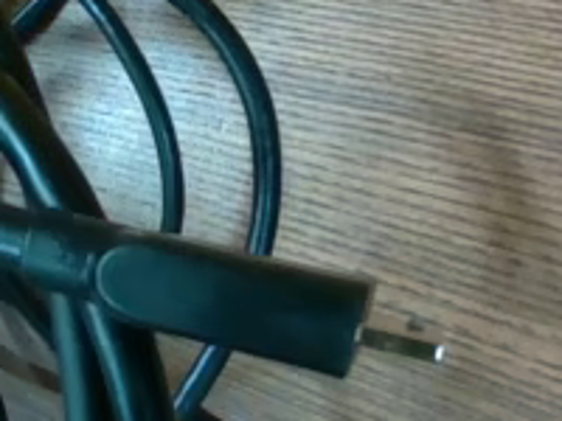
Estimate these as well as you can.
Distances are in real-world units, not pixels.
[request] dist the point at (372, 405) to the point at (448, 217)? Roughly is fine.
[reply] 2 in.
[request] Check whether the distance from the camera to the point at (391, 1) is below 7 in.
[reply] No.
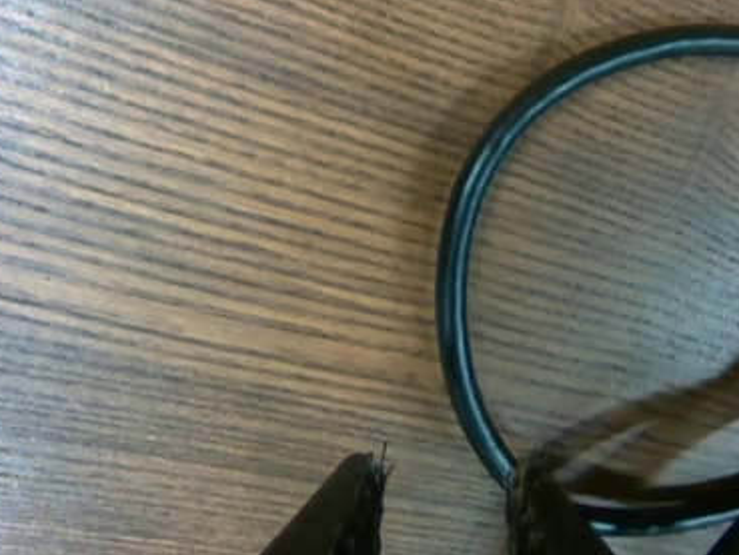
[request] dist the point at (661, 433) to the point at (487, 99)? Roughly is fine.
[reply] 3 in.
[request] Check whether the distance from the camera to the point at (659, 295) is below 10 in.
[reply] Yes.
